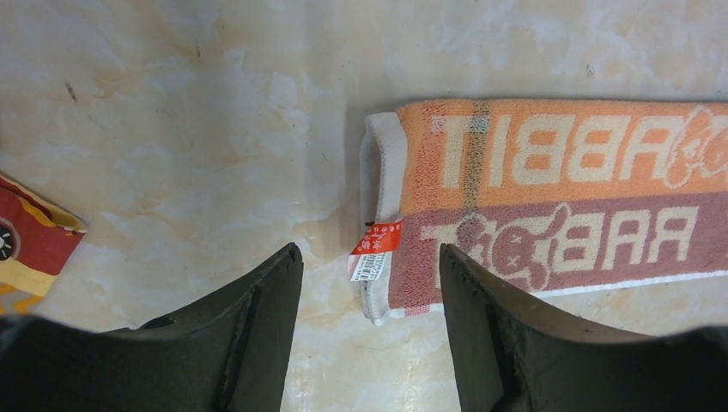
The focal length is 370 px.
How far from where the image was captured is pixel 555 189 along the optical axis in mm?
227

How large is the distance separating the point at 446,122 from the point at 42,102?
0.18 meters

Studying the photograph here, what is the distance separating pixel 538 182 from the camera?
0.731ft

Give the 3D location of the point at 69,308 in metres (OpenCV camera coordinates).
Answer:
(-0.152, 0.052, 0.184)

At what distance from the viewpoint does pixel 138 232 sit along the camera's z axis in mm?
181

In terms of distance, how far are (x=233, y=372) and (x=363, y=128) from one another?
0.14 m

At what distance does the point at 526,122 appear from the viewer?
0.21m

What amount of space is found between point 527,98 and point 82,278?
0.25 m

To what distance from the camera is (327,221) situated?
20.1 cm

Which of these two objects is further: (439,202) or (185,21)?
(439,202)

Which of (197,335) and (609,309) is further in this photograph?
(609,309)

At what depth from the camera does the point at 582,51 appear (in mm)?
204

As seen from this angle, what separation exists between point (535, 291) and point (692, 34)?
0.591 feet

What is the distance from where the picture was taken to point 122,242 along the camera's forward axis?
18.0 centimetres

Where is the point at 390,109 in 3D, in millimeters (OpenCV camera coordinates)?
(10, -50, 191)

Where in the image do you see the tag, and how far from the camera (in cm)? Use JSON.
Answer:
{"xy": [375, 249], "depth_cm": 18.8}

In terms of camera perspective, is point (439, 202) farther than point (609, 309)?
No

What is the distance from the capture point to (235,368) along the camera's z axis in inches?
3.05
